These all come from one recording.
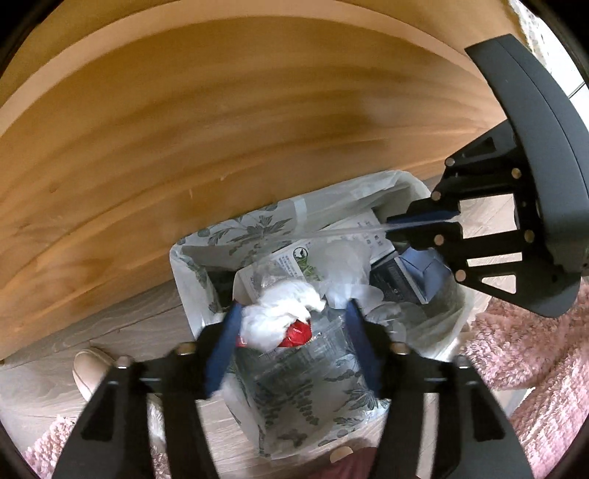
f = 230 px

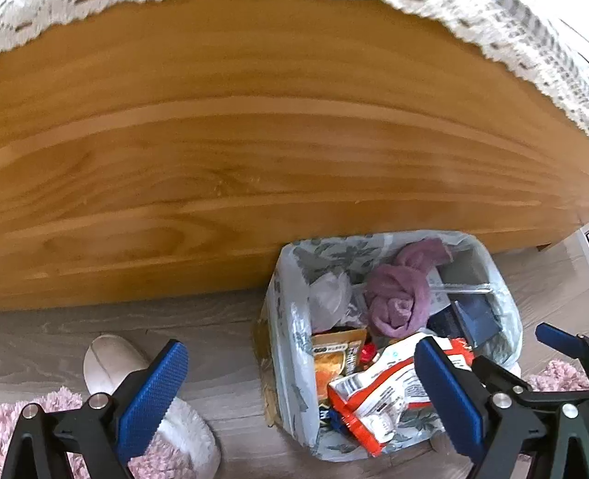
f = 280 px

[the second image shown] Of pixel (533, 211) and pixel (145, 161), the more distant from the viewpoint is pixel (533, 211).
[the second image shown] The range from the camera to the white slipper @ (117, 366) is 272mm.
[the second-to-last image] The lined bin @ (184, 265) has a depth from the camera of 152mm.
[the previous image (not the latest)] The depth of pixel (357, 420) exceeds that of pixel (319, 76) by 83mm.
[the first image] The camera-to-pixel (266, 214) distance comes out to 167mm.
